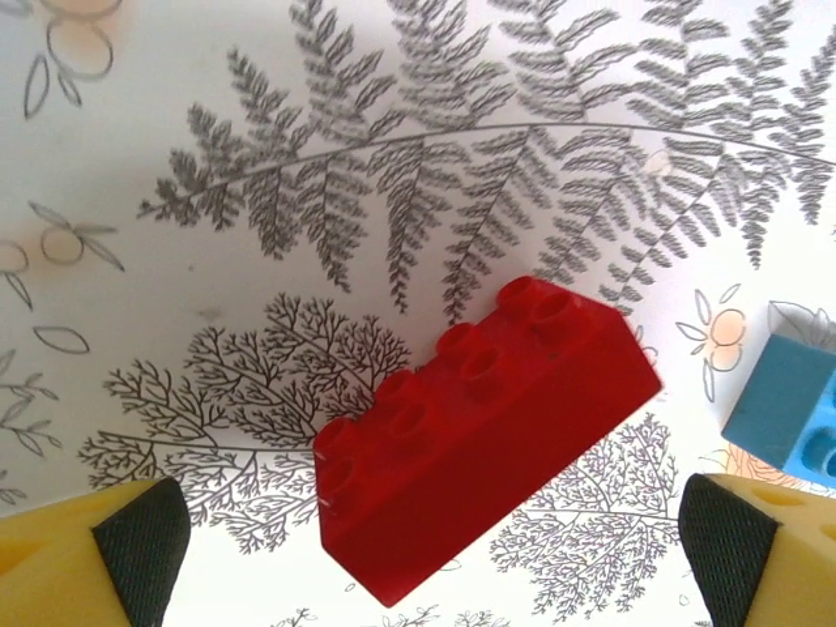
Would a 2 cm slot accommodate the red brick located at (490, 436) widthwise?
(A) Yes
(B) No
B

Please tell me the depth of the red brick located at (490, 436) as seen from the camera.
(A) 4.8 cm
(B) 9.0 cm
B

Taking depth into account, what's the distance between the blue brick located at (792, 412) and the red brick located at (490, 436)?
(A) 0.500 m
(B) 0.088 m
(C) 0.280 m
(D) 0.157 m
B

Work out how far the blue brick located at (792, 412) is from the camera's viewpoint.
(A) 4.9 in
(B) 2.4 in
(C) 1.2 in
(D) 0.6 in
A

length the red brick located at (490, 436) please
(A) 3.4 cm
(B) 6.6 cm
B

